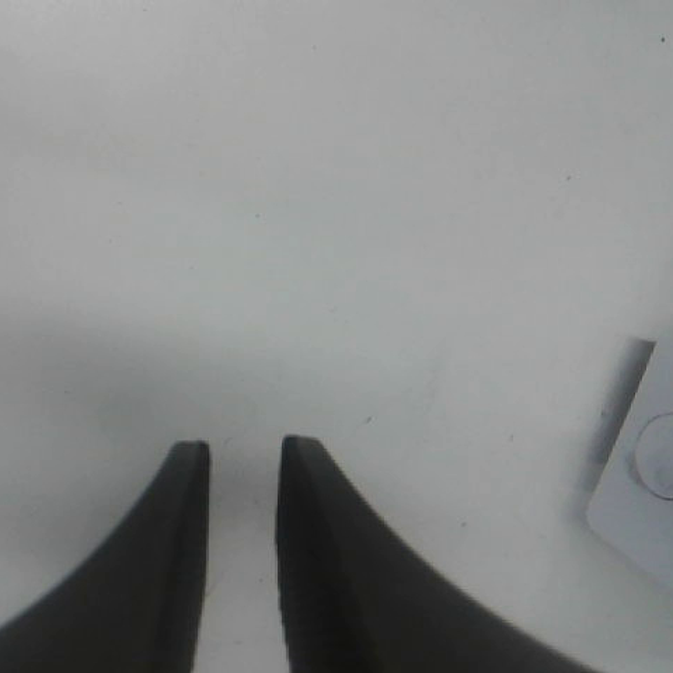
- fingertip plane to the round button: 15.6 cm
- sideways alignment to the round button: right by 18.3 cm
